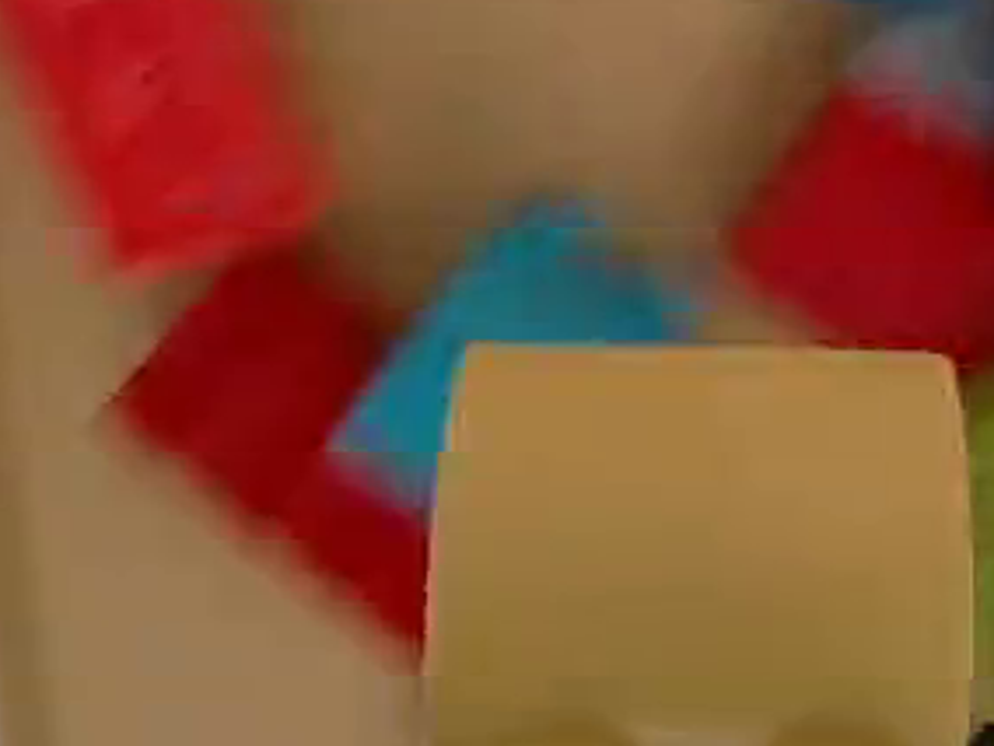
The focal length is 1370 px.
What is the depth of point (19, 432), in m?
0.221
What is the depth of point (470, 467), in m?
0.085
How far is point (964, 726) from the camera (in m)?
0.081
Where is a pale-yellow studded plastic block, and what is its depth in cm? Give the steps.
Location: (705, 551)
Opposite edges: (432, 738), (964, 738)
Size in the image = 964 - 432 = 532 px
Physical size ≈ 3.1 cm
Distance = focal length · physical size / size in the image = 1370 · 3.1 / 532 = 8.0 cm
